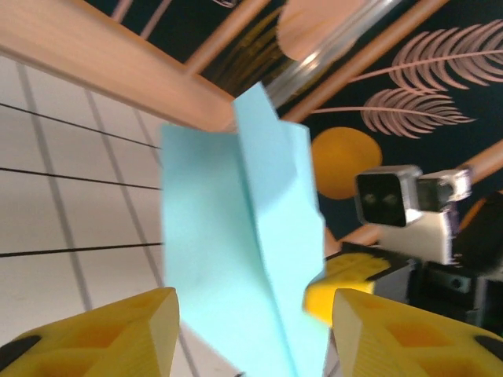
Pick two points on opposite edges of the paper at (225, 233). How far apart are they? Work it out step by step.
Actual size ≈ 9.2 cm
Opposite edges: (164, 237), (323, 229)
Size in the image = √((323 − 164)² + (237 − 229)²) = 159 px
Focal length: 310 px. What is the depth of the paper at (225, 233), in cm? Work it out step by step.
Distance from the camera = focal length × actual size / size in the image = 310 × 9.2 / 159 = 17.9 cm
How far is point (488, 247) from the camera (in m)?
0.24
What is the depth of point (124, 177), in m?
0.46
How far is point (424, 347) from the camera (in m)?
0.06
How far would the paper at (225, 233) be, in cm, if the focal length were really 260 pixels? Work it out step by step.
Distance from the camera = focal length × actual size / size in the image = 260 × 9.2 / 159 = 15.0 cm
